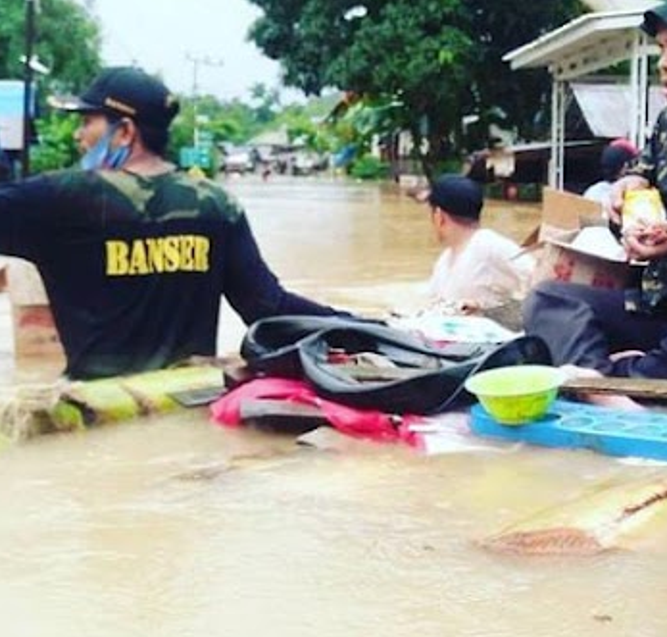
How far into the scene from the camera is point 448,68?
74.1 feet

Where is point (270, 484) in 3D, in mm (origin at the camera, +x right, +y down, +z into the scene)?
(-147, 385, 3069)

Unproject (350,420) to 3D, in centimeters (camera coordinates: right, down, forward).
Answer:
(5, 28, 354)

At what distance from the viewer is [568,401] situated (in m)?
3.65

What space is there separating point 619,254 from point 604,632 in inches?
86.8

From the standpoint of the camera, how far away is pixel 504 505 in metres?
2.85

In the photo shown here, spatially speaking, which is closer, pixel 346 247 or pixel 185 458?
pixel 185 458

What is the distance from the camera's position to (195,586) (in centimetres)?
236

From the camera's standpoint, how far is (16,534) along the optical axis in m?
2.72

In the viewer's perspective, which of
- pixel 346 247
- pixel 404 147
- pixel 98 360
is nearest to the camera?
pixel 98 360

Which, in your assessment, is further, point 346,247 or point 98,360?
point 346,247

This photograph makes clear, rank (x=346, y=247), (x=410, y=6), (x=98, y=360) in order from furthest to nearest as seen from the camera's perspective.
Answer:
(x=410, y=6)
(x=346, y=247)
(x=98, y=360)

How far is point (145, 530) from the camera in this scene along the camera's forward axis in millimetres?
2745

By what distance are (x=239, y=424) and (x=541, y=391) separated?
2.94ft

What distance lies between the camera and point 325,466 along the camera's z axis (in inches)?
128

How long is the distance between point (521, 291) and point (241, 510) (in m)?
2.92

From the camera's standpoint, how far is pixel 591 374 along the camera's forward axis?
3.79m

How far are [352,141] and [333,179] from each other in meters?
6.20

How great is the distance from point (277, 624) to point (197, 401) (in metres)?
1.90

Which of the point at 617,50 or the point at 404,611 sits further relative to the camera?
the point at 617,50

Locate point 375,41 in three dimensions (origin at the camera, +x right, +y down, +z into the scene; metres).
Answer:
(0.74, -4.80, 22.83)

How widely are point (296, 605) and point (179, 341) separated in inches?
85.2

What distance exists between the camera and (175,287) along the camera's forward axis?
4.20m
